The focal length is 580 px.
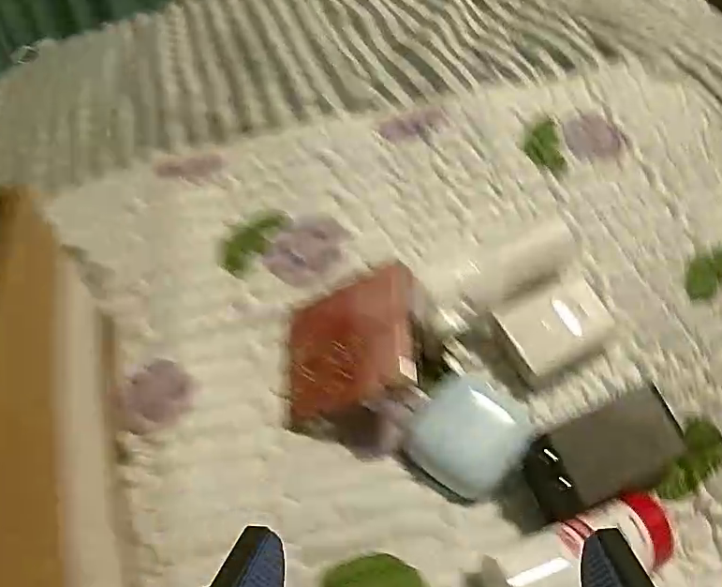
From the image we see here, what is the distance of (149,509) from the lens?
237 millimetres

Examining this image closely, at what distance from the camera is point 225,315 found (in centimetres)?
30.1

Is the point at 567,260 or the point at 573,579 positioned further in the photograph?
the point at 567,260

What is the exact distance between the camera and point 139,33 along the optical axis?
483 mm

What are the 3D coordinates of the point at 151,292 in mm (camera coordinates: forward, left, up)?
(312, 118, 4)

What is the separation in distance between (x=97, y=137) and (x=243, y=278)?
18.6 cm

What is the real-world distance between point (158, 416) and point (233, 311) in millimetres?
68

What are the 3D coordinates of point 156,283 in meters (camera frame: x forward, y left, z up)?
(0.314, 0.116, 0.008)

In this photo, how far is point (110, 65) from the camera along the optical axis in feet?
1.482

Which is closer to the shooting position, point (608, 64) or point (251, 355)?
point (251, 355)

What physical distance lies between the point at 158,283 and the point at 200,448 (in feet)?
0.344

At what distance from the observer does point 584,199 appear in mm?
322

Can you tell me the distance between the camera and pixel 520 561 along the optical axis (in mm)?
184

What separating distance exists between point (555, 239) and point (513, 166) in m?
0.070

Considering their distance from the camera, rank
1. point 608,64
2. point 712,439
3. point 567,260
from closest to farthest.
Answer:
point 712,439 → point 567,260 → point 608,64

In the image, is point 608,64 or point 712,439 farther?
point 608,64

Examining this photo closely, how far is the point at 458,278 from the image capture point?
0.873 ft

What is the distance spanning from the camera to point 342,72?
405 mm

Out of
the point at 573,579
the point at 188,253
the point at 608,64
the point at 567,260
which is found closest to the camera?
the point at 573,579

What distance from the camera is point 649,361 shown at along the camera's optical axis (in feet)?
0.860

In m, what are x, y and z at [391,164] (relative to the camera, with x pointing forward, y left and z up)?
(0.346, -0.017, 0.079)

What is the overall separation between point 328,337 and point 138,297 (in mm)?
120

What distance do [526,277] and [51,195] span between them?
0.313m
